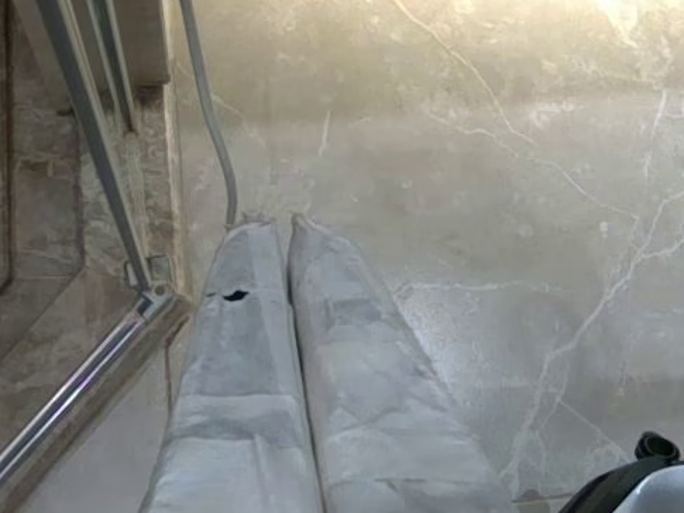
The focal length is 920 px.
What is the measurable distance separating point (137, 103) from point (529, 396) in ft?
1.203

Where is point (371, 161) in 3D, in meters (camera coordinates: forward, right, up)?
(0.737, 0.018, 0.074)

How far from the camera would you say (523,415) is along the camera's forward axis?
0.696 meters

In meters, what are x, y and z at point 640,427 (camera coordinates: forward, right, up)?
(0.707, 0.213, -0.127)

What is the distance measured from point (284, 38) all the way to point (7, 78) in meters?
0.226

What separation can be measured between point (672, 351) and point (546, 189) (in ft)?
0.503

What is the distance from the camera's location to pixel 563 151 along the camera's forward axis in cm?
76.5

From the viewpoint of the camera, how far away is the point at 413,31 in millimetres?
776

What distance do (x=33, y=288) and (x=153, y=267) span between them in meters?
0.091

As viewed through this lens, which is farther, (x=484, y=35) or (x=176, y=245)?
(x=484, y=35)

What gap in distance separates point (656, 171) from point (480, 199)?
144mm

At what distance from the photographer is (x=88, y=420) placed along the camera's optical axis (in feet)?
2.080

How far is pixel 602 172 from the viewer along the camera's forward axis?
0.765 metres

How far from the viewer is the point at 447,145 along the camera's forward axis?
29.57 inches

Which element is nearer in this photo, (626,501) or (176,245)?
(626,501)

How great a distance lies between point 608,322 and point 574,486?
0.128 metres

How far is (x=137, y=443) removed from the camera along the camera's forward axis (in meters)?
0.644

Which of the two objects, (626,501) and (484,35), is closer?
(626,501)

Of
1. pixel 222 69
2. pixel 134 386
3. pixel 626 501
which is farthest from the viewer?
pixel 222 69

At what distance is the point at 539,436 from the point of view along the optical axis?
2.277 ft

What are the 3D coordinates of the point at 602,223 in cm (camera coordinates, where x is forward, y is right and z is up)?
(75.2, 19.6, 2.5)

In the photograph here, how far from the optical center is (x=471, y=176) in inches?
29.38

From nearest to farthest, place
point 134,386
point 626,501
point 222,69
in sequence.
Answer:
1. point 626,501
2. point 134,386
3. point 222,69
